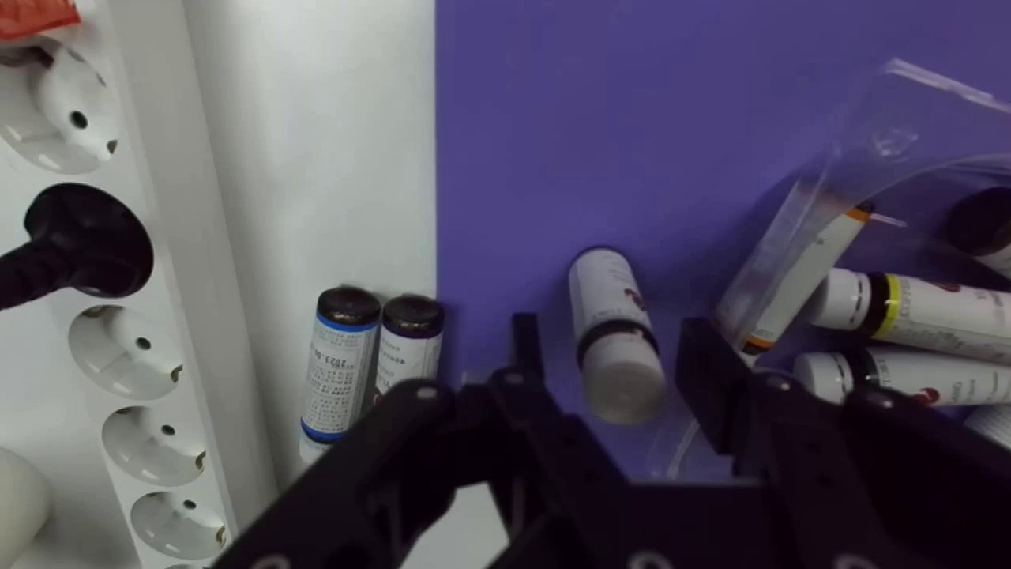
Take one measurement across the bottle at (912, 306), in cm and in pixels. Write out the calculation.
Physical size ≈ 2.3 cm
Edge pixels: (906, 344), (917, 278)
Apparent size = √((917 - 906)² + (344 - 278)²) = 67 px
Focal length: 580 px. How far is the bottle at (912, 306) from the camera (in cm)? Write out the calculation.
Distance from the camera = focal length × physical size / apparent size = 580 × 2.3 / 67 = 19.9 cm
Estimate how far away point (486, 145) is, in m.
0.207
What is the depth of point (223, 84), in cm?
20.3
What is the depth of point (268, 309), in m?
0.240
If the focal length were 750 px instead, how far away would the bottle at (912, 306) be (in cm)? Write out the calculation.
Distance from the camera = focal length × physical size / apparent size = 750 × 2.3 / 67 = 25.7 cm
